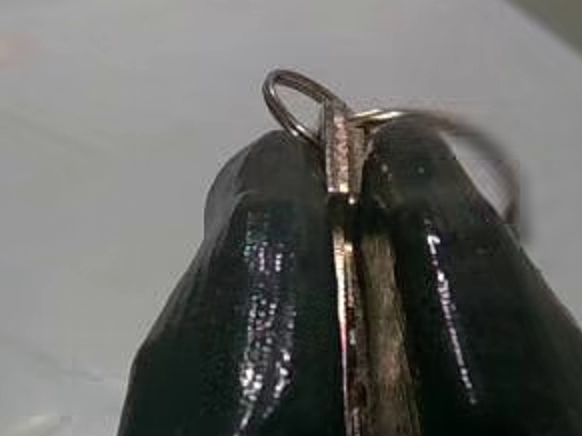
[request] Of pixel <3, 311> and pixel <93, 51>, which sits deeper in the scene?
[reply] Pixel <93, 51>
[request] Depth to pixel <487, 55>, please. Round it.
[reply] About 0.51 metres
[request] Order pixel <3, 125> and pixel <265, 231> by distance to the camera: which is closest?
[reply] Pixel <265, 231>
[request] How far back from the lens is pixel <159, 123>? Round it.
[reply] About 0.41 metres
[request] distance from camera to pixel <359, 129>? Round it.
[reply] About 0.10 metres
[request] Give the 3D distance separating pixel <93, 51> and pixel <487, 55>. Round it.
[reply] About 0.25 metres
